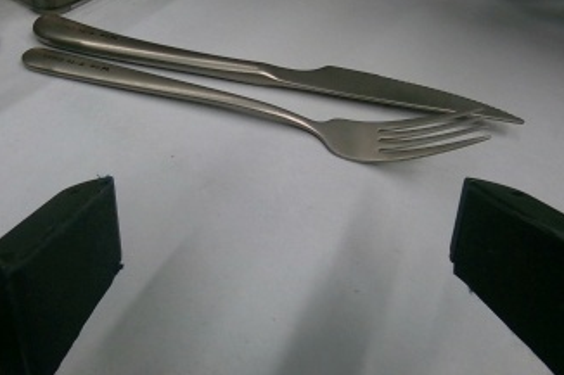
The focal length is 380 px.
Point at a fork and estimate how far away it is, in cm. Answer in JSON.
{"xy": [421, 137], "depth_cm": 17.0}
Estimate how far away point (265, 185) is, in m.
0.143
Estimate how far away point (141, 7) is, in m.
0.200
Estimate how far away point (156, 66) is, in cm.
17.2
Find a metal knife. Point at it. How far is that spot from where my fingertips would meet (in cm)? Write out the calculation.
Where the fingertips would meet: pixel (284, 194), depth ≈ 11.4 cm
Metal knife: pixel (63, 33), depth ≈ 16.9 cm
Forward = object depth − fingertip depth = 16.9 − 11.4 = 5.5 cm
Right of the fingertips ≈ -9.6 cm
Down from the fingertips ≈ -6.9 cm
Straight-line distance = √(forward² + right² + down²) = √(5.5² + (-9.6)² + (-6.9)²) = 13.0 cm
